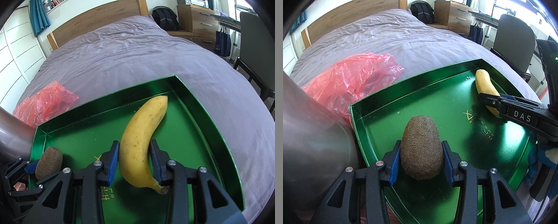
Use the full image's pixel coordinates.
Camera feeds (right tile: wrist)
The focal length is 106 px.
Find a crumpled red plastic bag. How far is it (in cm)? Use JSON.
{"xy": [352, 79], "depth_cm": 12.8}
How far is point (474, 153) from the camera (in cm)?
12.1
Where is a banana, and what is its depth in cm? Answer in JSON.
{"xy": [485, 84], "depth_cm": 15.6}
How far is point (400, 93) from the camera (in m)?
0.157
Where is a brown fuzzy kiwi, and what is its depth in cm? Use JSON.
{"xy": [421, 148], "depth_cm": 9.0}
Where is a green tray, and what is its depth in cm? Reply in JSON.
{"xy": [438, 86], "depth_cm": 17.9}
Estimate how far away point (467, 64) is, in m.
0.191
